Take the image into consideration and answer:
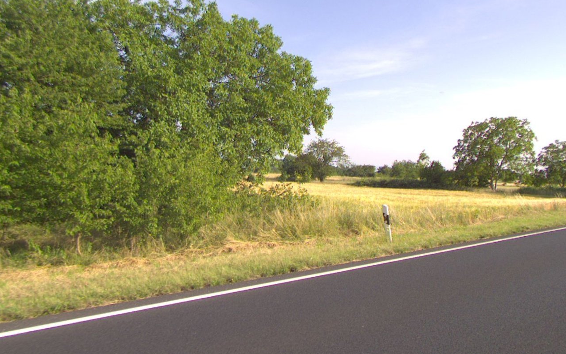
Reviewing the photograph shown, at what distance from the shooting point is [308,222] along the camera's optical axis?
533 inches

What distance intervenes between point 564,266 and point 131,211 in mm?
9115

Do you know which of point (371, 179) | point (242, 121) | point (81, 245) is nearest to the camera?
point (81, 245)

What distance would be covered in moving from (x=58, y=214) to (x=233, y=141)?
14.7 m

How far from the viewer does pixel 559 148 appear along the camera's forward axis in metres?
68.1

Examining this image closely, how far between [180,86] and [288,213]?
33.4 feet

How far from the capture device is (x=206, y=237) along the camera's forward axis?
12.0m

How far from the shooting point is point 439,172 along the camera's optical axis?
69.3 m

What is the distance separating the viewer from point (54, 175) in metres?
8.99

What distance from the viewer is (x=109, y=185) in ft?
31.7

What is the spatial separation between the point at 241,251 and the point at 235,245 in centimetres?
46

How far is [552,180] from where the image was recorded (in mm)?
69726

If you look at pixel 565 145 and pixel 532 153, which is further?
pixel 565 145

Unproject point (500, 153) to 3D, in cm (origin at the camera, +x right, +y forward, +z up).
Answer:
(2831, 5961, 293)

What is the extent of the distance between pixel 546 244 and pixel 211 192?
886cm

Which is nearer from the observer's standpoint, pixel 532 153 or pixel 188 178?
pixel 188 178

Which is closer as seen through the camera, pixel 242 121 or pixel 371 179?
pixel 242 121

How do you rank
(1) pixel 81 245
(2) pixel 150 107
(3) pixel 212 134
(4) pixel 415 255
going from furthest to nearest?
(2) pixel 150 107
(3) pixel 212 134
(1) pixel 81 245
(4) pixel 415 255

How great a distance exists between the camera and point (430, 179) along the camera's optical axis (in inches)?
2768

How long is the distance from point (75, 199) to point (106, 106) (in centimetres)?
935

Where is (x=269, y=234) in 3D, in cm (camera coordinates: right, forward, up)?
(-43, 1284, -161)

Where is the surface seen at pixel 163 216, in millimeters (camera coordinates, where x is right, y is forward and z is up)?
(-3320, 12065, -1068)

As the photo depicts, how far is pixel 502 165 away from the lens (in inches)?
2492
